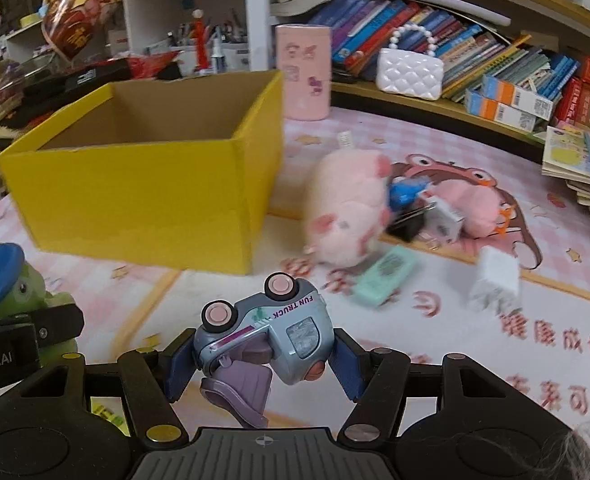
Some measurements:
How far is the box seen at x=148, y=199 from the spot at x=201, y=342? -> 15.4 cm.
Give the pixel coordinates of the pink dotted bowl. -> I don't see the pink dotted bowl anywhere in the frame.
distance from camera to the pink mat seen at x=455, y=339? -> 23.0 cm.
